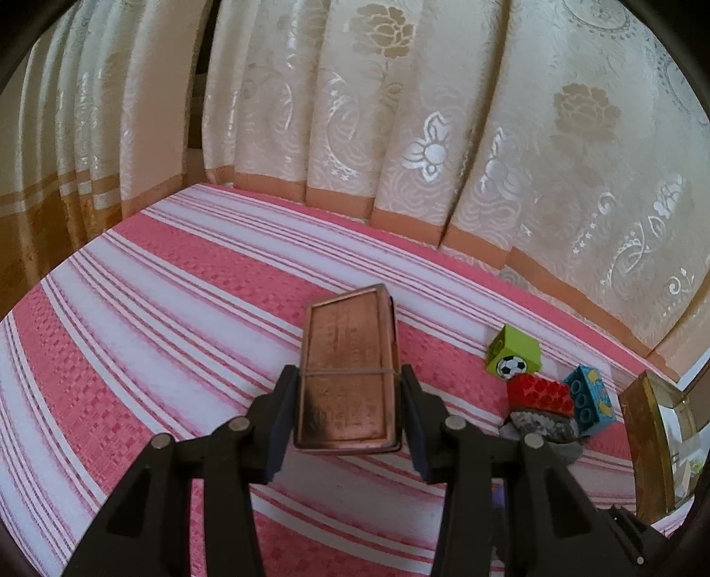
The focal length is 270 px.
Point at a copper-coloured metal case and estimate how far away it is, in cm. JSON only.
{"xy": [349, 387], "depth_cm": 10.3}
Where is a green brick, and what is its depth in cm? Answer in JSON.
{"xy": [511, 343], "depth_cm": 18.3}
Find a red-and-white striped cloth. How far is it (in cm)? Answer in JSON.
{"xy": [173, 319], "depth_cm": 17.3}
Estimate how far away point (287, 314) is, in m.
0.203
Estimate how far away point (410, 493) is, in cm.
12.0
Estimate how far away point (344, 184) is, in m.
0.326
